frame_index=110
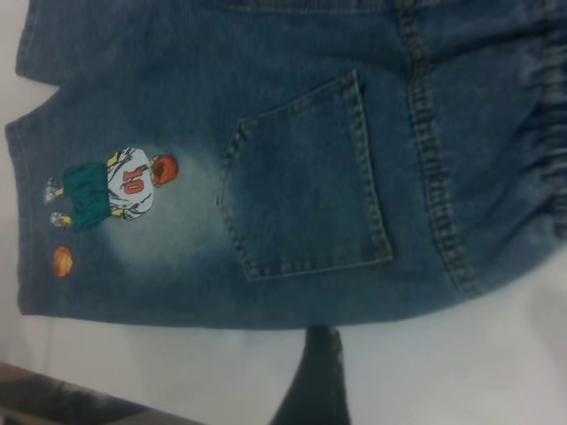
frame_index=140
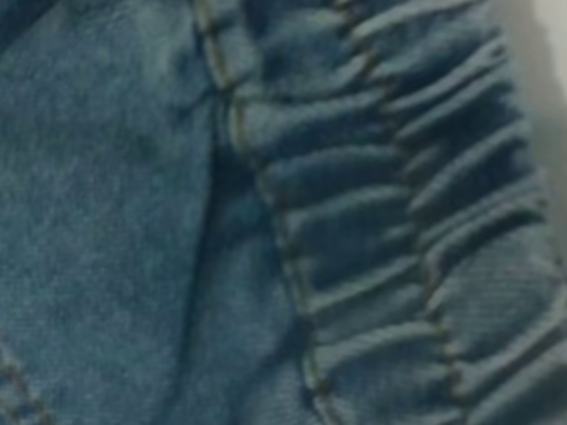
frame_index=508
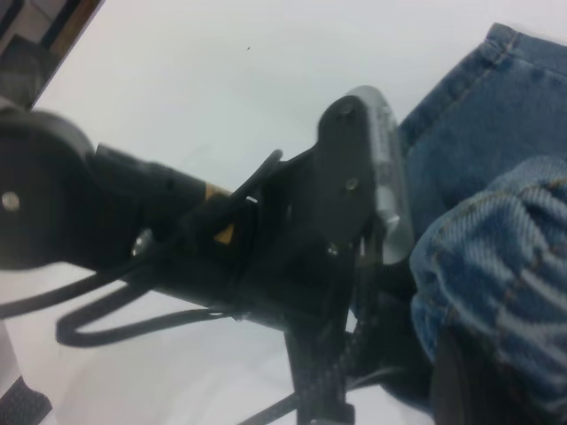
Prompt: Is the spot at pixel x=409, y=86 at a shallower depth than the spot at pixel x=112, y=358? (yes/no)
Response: yes

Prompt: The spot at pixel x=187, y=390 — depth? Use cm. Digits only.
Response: 42.3

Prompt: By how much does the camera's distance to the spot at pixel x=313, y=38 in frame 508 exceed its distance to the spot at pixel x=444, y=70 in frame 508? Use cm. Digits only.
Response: 9.4

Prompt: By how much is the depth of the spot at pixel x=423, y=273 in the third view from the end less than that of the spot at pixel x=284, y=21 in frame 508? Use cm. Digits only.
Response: 21.2

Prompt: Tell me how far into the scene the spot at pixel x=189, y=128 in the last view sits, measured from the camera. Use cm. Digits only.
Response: 53.8

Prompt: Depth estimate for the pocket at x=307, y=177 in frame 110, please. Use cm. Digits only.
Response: 34.4

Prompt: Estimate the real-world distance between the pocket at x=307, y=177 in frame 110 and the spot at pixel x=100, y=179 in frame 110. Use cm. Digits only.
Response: 19.8

